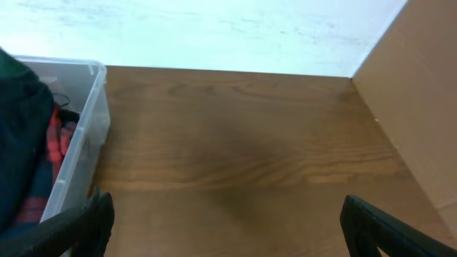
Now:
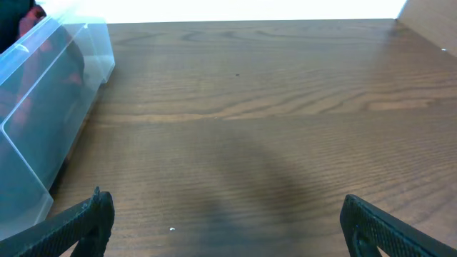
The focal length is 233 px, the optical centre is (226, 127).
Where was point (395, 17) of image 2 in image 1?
[351, 76]
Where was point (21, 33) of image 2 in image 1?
[48, 139]
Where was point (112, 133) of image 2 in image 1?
[112, 199]
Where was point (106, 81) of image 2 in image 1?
[104, 143]
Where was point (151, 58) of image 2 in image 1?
[141, 116]
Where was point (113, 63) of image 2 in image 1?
[109, 123]
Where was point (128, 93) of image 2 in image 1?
[123, 157]
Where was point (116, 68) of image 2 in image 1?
[112, 126]
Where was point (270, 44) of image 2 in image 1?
[243, 105]
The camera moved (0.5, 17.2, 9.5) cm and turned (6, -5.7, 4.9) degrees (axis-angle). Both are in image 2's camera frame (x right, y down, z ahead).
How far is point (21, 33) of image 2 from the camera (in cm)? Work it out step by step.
In image 1: (48, 139)
Lens distortion: small
With the camera's turn undone = (48, 139) rotated by (-6, 5.7, -4.9) degrees = (83, 176)
Shift in y = 176 - 33 = 143 px
Pixels from centre = 176 - 127 = 49 px
Depth = (focal length * move down - pixels from centre * move ahead) / shift = (233 * 17.2 - 49 * 9.5) / 143 = (4007.6 - 465.5) / 143 = 3542.1 / 143 = 24.8 cm
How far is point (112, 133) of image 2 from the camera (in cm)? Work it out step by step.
In image 1: (112, 199)
Lens distortion: small
With the camera's turn undone = (112, 199) rotated by (-6, 5.7, -4.9) degrees = (143, 232)
Shift in y = 232 - 133 = 99 px
Pixels from centre = 232 - 127 = 105 px
Depth = (focal length * move down - pixels from centre * move ahead) / shift = (233 * 17.2 - 105 * 9.5) / 99 = (4007.6 - 997.5) / 99 = 3010.1 / 99 = 30.4 cm
